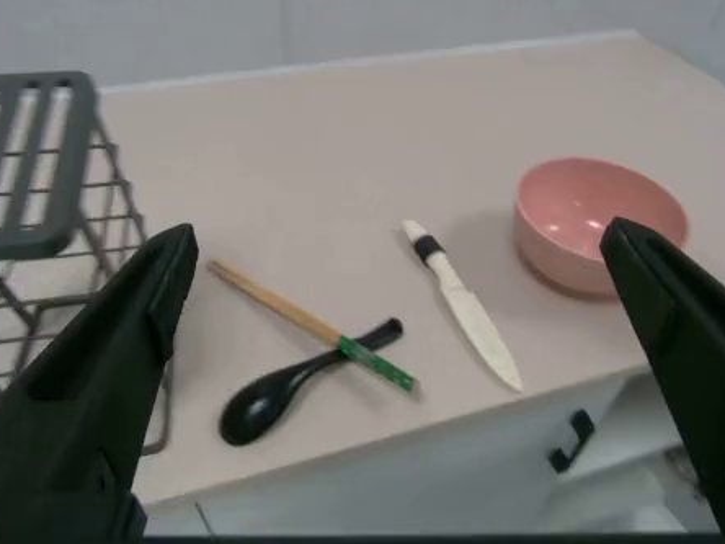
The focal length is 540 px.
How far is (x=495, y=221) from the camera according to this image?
0.562 metres

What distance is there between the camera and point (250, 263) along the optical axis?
0.511 m

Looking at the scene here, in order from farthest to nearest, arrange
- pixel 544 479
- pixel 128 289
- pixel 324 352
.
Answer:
pixel 544 479, pixel 324 352, pixel 128 289

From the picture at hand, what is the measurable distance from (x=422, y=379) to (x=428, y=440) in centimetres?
4.7

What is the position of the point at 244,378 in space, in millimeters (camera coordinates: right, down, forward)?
(-94, 83, 421)

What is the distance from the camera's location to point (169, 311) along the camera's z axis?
10.9 cm

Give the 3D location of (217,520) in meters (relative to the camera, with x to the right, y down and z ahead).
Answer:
(-0.115, 0.197, 0.423)

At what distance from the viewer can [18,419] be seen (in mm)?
74

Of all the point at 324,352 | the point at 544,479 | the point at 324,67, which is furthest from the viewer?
the point at 324,67

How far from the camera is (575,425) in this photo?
0.519 metres

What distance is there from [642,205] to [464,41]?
47.5cm

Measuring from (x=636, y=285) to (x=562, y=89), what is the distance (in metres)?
0.757

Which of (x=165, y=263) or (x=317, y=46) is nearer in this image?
(x=165, y=263)

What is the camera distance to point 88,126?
0.976ft

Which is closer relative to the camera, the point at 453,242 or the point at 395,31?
the point at 453,242

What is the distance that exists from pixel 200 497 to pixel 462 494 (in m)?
0.316

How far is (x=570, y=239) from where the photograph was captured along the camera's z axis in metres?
0.531

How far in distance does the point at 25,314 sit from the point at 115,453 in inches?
16.41

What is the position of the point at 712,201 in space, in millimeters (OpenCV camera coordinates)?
(395, -79, 596)

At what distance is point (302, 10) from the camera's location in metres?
0.749

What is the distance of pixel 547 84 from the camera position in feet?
2.598

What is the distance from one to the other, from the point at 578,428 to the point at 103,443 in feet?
1.714

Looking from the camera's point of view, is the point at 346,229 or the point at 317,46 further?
the point at 317,46
